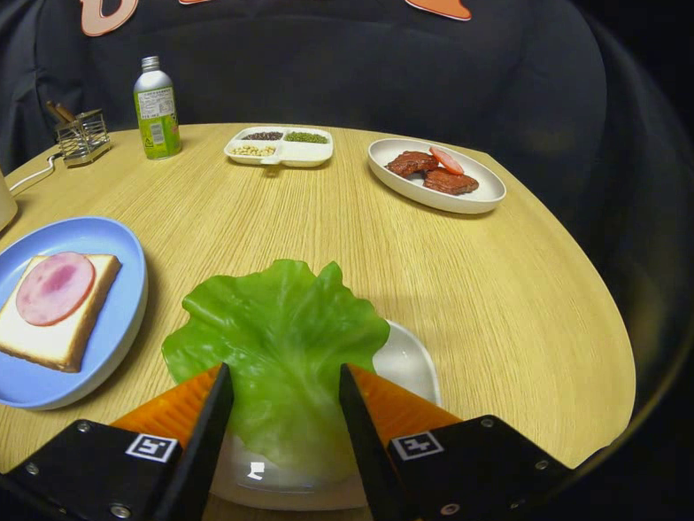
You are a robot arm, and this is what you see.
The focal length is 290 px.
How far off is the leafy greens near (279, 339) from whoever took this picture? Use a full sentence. The camera is separated from the leafy greens near (279, 339) by 15 cm.
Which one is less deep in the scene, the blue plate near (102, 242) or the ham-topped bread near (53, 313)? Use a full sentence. Of the blue plate near (102, 242) and the ham-topped bread near (53, 313), the lower depth value goes to the ham-topped bread.
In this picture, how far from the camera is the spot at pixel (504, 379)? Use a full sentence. The camera is separated from the spot at pixel (504, 379) by 17 cm.
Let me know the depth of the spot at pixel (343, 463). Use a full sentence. The scene depth at the spot at pixel (343, 463) is 11 cm.
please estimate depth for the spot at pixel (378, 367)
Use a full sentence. The depth of the spot at pixel (378, 367) is 16 cm.
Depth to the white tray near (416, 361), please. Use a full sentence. Measured from the camera, the white tray near (416, 361) is 16 cm away.
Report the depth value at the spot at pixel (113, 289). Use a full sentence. From where the picture was taken, the spot at pixel (113, 289) is about 16 cm away.
